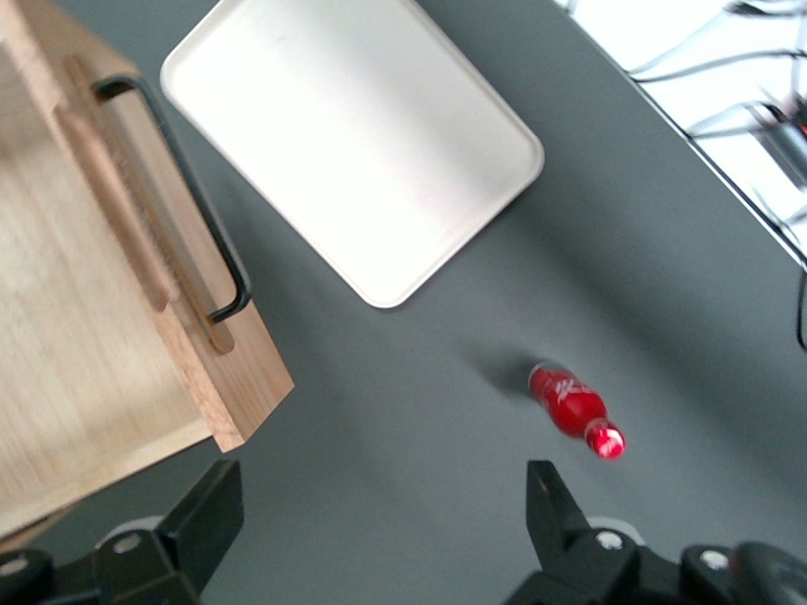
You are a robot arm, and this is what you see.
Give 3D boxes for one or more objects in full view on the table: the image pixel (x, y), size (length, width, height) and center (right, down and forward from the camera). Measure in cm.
red soda bottle: [576, 410]; [4.7, 4.4, 18.7]; [16.7, 9.9, 49.6] cm

